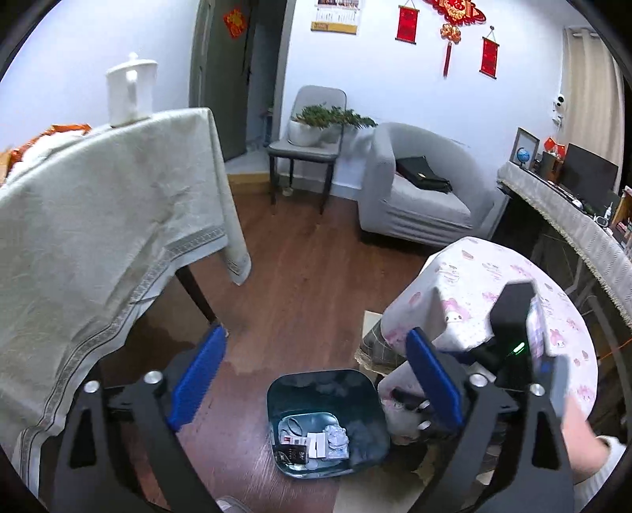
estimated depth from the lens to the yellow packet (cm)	not in view
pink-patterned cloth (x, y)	(x=469, y=289)
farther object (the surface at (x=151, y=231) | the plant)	plant
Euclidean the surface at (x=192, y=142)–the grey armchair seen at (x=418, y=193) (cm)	108.7
